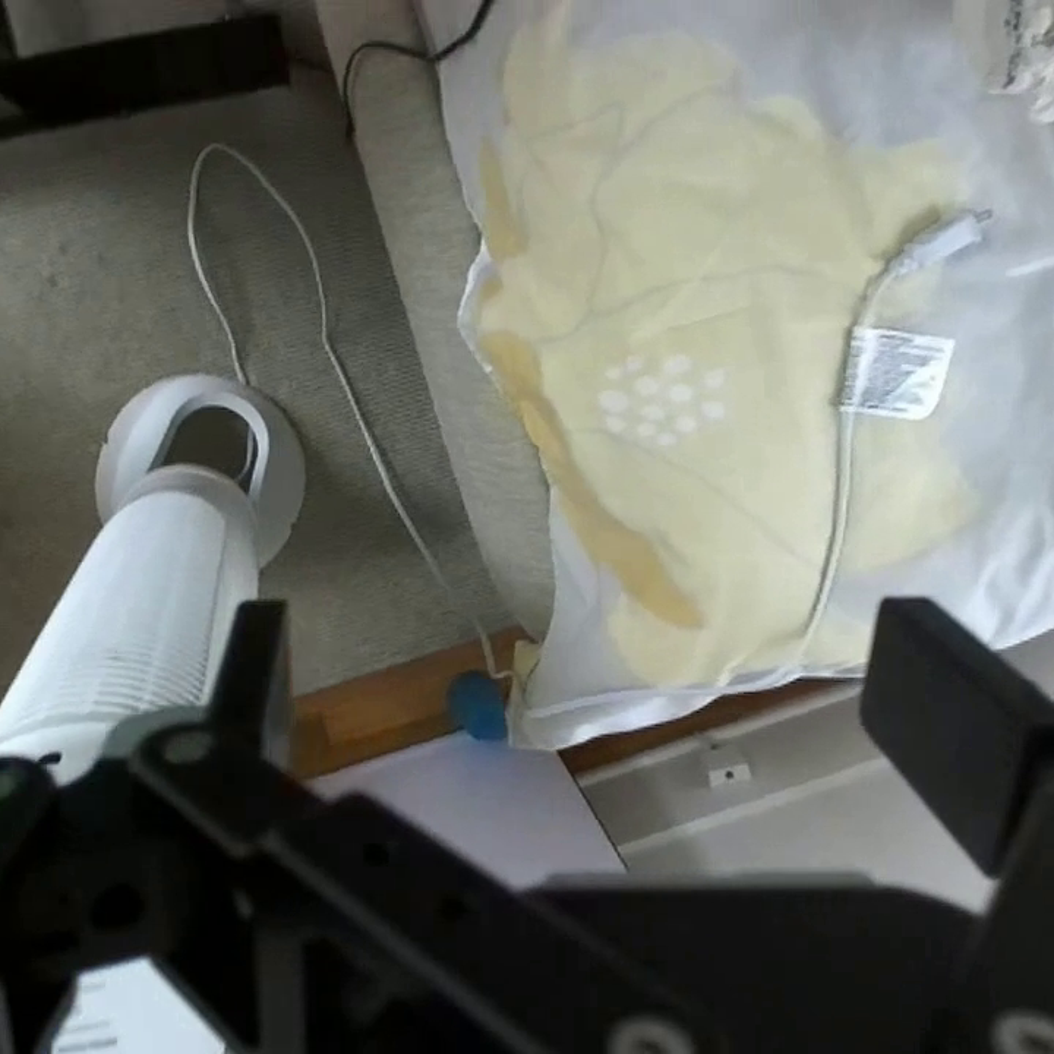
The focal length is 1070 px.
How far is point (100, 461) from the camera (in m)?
1.343
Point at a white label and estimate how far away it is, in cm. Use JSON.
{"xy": [893, 360], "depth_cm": 65.4}
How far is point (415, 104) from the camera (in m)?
0.882
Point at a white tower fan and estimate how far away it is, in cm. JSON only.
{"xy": [196, 521], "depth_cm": 85.4}
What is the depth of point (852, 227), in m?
0.636
